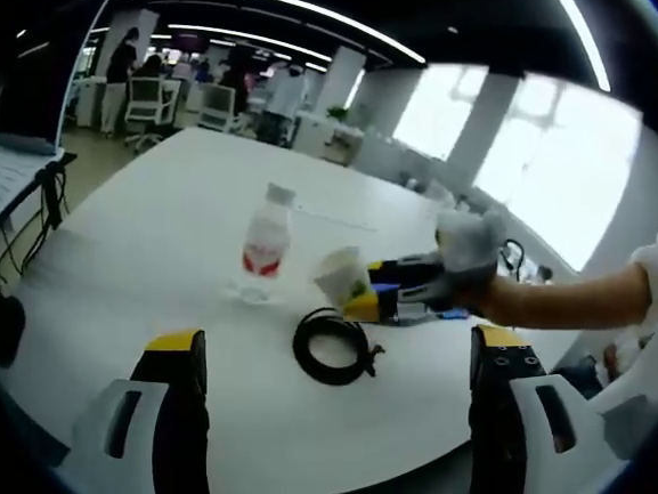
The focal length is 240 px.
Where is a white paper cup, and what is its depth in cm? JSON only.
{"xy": [341, 277], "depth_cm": 27.3}
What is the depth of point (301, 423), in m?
0.20
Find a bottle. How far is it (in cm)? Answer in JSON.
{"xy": [269, 232], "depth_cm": 26.5}
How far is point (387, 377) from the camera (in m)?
0.29
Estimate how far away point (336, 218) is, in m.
0.65
